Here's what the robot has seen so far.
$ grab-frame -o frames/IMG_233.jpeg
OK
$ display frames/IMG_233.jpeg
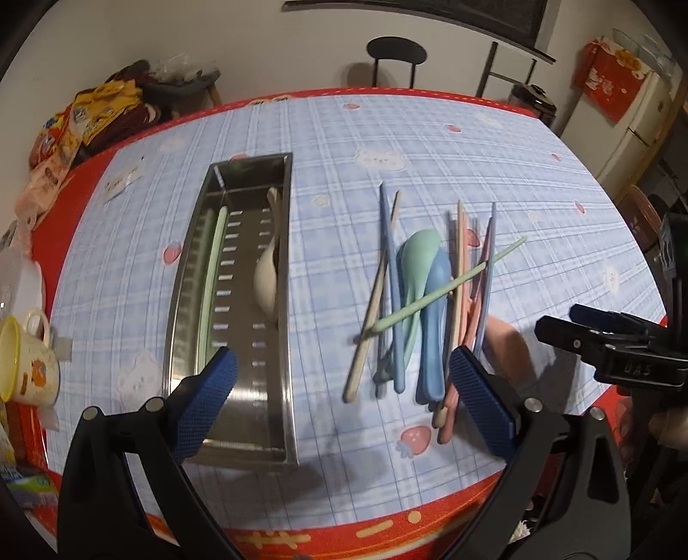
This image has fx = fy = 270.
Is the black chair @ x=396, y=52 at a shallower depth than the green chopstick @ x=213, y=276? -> no
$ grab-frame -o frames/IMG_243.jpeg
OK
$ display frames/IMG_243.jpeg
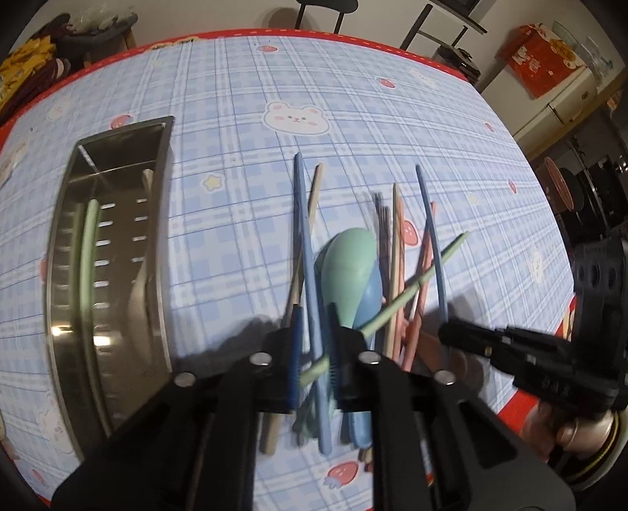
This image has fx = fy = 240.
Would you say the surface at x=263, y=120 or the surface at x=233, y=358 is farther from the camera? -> the surface at x=263, y=120
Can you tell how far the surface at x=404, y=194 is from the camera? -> roughly 8.6 inches
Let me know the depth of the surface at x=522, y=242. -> roughly 10.5 inches
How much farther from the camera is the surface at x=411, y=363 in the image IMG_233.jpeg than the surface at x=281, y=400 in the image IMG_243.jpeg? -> 5.5 inches
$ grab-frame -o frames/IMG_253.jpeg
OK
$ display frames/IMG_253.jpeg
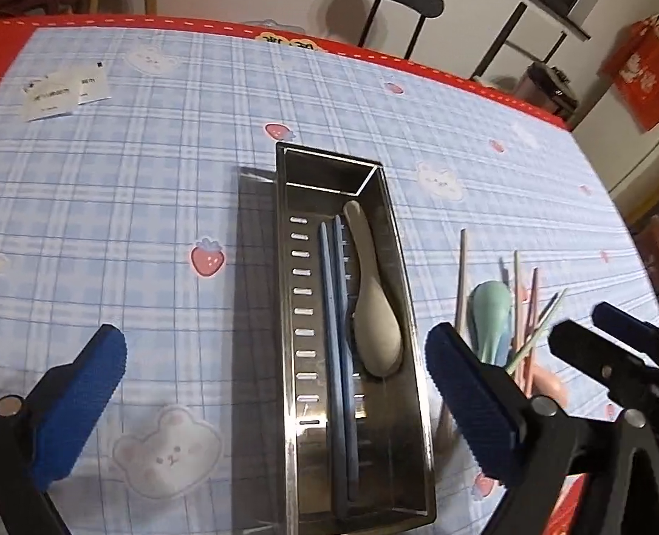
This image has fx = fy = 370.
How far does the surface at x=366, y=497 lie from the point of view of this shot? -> roughly 8.8 inches
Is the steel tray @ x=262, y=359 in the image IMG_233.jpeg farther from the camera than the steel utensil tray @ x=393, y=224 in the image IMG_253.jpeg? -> no
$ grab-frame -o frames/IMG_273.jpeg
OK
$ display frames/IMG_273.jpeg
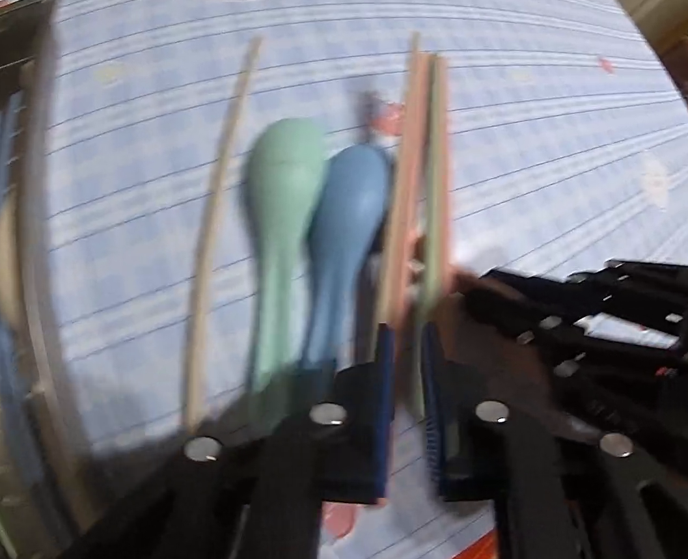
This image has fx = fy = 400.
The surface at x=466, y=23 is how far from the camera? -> roughly 10.2 inches
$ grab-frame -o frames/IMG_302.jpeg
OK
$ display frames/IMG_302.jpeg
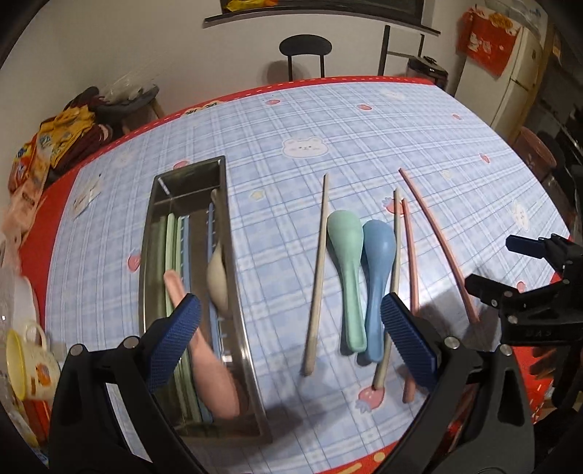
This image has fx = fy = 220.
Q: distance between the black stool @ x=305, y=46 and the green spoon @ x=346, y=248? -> roughly 41.5 inches
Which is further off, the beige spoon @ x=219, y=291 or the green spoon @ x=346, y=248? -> the green spoon
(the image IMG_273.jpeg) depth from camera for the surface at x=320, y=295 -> roughly 7.0 inches
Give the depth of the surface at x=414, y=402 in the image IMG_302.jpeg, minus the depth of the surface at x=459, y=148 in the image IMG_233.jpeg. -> -8.4 inches
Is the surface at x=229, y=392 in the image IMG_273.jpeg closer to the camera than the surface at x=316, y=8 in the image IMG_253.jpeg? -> yes
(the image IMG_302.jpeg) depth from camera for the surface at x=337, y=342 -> roughly 7.0 inches
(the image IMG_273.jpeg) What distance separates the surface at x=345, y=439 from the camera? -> roughly 3.1 inches
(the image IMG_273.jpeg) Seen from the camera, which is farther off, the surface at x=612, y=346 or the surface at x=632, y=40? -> the surface at x=632, y=40
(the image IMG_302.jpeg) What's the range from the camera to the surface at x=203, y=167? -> roughly 9.7 inches
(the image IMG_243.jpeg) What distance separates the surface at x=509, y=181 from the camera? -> roughly 12.1 inches
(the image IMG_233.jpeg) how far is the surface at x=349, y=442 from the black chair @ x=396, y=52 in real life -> roughly 47.2 inches
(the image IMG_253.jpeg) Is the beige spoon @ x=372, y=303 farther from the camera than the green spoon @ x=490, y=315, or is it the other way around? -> the green spoon
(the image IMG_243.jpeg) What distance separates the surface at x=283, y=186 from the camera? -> roughly 7.4 inches
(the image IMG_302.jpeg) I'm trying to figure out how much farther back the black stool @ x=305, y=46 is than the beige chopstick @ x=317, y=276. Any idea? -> roughly 22.3 inches
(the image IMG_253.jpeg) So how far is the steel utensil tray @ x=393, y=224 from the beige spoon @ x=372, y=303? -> roughly 2.6 inches
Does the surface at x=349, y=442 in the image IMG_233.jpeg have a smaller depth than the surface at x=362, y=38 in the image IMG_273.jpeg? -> yes
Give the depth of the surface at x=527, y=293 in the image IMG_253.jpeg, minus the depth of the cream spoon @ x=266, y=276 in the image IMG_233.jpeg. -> 7.3 inches
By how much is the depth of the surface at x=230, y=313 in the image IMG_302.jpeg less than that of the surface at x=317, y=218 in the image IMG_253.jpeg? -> 5.6 inches
